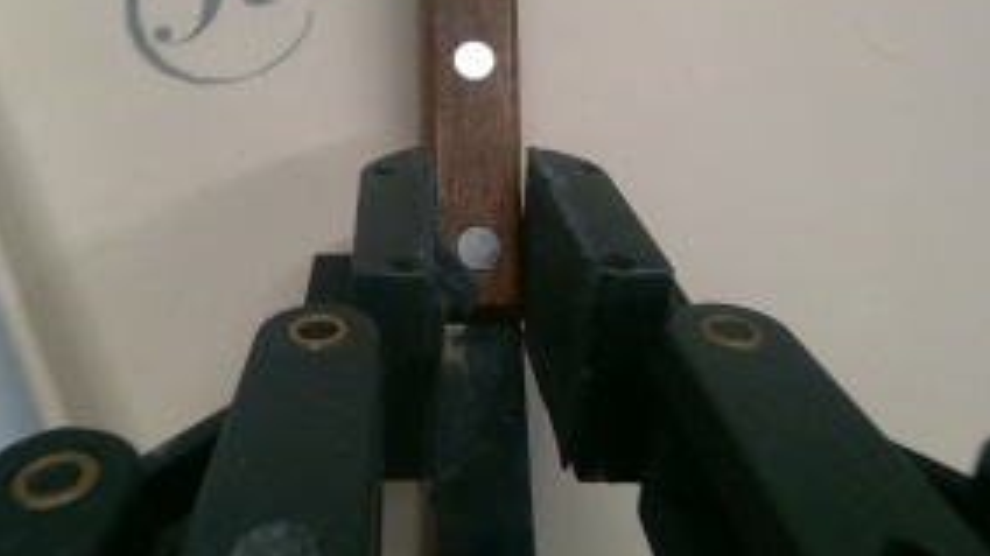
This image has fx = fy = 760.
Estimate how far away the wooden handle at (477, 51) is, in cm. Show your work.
Actual span: about 1.2 cm
Opposite edges: (420, 53), (514, 51)
Span in the image = sqrt((514 - 420)^2 + (53 - 51)^2) = 94 px
Depth = focal length * actual span / span in the image = 760 * 1.2 / 94 = 9.7 cm
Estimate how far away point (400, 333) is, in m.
0.077
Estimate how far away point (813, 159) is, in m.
0.140
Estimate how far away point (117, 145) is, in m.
0.113
